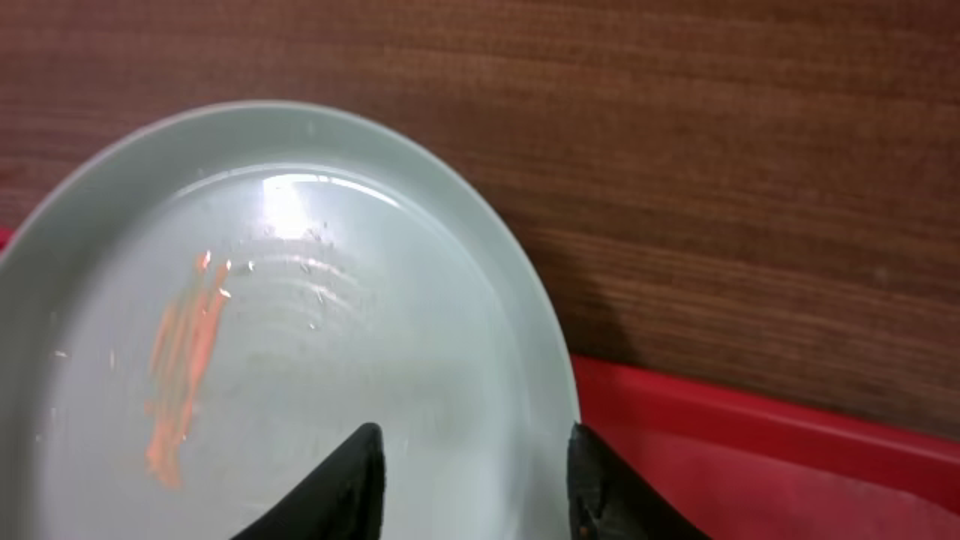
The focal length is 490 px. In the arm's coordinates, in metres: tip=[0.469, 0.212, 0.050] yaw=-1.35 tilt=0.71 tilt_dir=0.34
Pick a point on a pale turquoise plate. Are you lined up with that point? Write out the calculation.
Pale turquoise plate: at (330, 375)
Spot straight below the gripper: (490, 436)
Gap right in the image ≈ -0.051 m
Gap up in the image ≈ 0.016 m
Image right, in the arm's axes = (cos(yaw), sin(yaw)) = (cos(-1.35), sin(-1.35)) = (0.219, -0.976)
Image up, in the arm's axes = (-sin(yaw), cos(yaw)) = (0.976, 0.219)
Move = gap right × image right + gap up × image up = -0.051 × (0.219, -0.976) + 0.016 × (0.976, 0.219) = (0.004, 0.053) m
Target = tip + move = (0.469, 0.212) + (0.004, 0.053) = (0.473, 0.265) m
Length of the move = √(0.004² + 0.053²) = 0.053 m
Lined up (within 0.02 m)? 0.053 ≥ 0.02, so no
